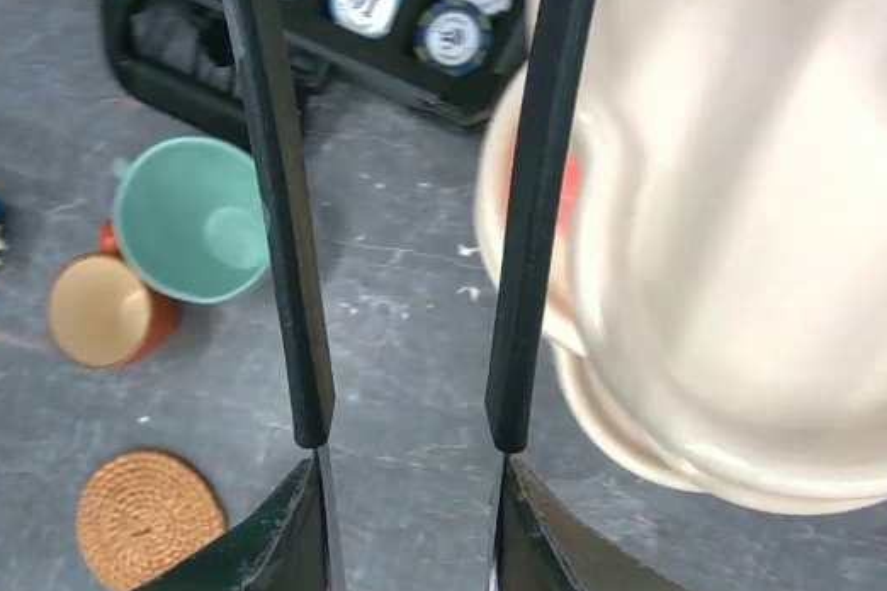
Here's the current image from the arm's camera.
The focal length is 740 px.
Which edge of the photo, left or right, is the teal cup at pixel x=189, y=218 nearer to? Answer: Left
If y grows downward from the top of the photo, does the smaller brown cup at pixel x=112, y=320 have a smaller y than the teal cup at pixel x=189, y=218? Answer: No
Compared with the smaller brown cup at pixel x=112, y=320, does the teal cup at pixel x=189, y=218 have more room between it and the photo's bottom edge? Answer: Yes
